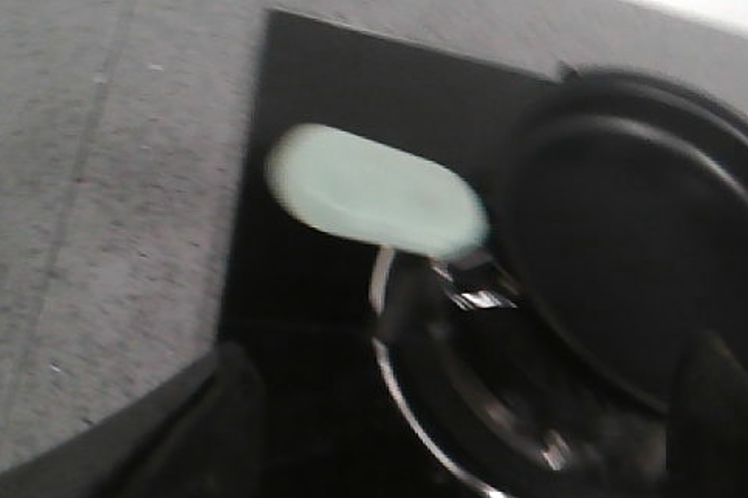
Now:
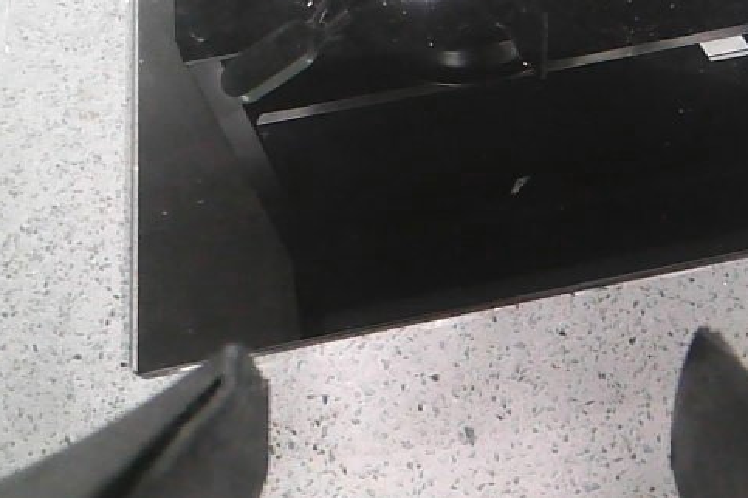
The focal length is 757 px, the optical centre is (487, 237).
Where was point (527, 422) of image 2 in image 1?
out of view
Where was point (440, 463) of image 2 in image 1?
out of view
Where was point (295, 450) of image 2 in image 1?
out of view
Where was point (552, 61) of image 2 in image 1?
out of view
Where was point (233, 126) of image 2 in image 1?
out of view
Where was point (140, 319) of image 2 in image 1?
out of view
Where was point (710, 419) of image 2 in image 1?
on the gripper
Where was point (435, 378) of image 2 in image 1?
out of view
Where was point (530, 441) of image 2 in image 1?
out of view
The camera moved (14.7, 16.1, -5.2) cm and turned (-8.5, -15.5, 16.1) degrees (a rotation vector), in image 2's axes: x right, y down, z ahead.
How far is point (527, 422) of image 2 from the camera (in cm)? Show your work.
Same point in image 1: out of view, so can't triangulate
Depth: about 25.6 cm
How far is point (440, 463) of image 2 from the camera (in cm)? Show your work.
Same point in image 1: out of view, so can't triangulate
Depth: about 25.1 cm
